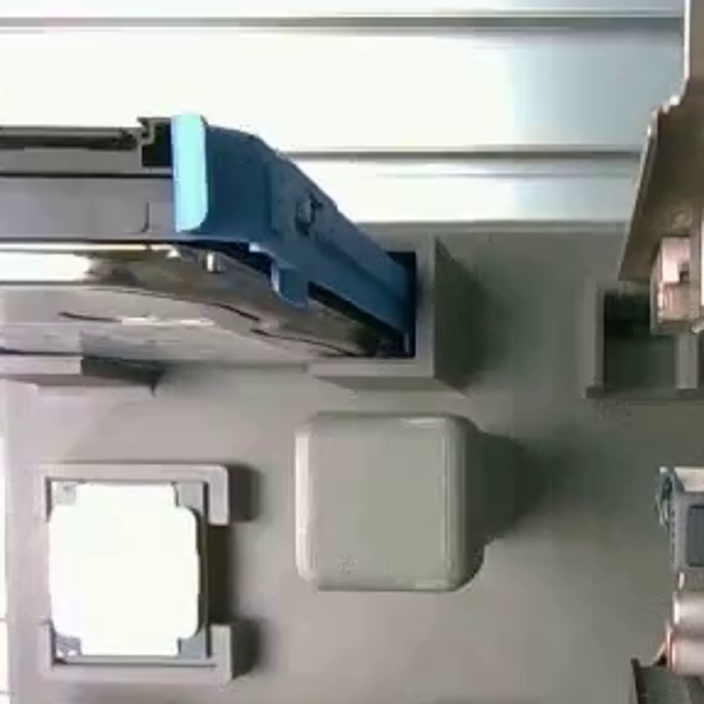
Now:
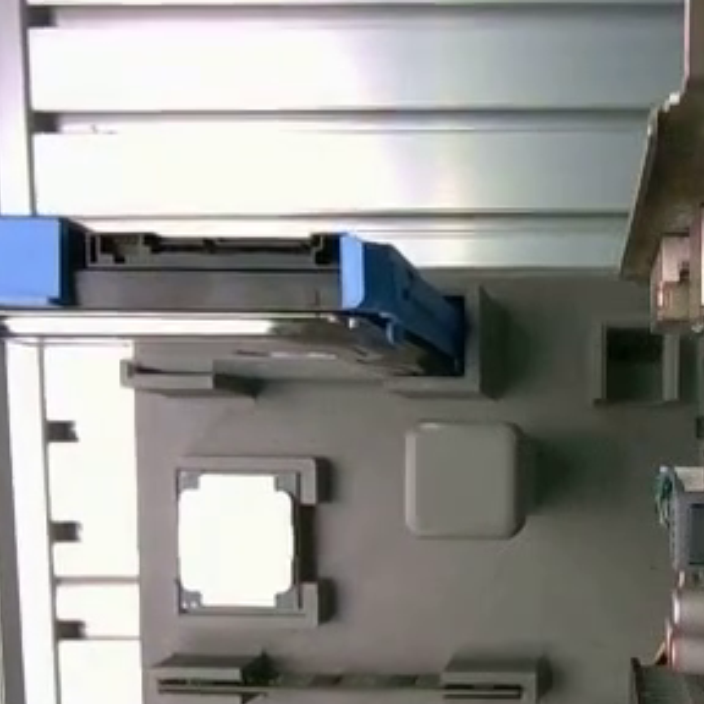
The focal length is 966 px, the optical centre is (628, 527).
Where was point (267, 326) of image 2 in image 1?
[82, 265]
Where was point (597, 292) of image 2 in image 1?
[592, 250]
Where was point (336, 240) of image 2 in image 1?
[168, 126]
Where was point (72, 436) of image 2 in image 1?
out of view
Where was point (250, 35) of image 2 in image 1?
out of view
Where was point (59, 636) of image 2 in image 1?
out of view
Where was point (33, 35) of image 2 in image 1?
out of view
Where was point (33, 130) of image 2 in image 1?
out of view
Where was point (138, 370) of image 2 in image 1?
out of view
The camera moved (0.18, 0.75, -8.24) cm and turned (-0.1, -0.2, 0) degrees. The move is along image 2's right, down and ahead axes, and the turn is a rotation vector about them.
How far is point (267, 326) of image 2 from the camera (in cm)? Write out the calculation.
Match in image 1: (82, 265)
Lens distortion: small
Corrected for the turn = (82, 265) rotated by (0.1, 0.2, 0) degrees = (86, 264)
Shift in x = 86 - 267 = -181 px
Pixels from centre = 86 - 628 = -542 px
Depth = (focal length * move right - pixels from centre * move ahead) / shift = (966 * 0.18 - (-542) * (-8.24)) / (-181) = (173.88 - 4466.08) / (-181) = -4292.2 / (-181) = 23.7 cm
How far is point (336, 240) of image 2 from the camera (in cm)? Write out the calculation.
Match in image 1: (168, 126)
Lens distortion: small
Corrected for the turn = (168, 126) rotated by (0.1, 0.2, 0) degrees = (172, 125)
Shift in x = 172 - 336 = -164 px
Pixels from centre = 172 - 628 = -456 px
Depth = (focal length * move right - pixels from centre * move ahead) / shift = (966 * 0.18 - (-456) * (-8.24)) / (-164) = (173.88 - 3757.44) / (-164) = -3583.56 / (-164) = 21.9 cm
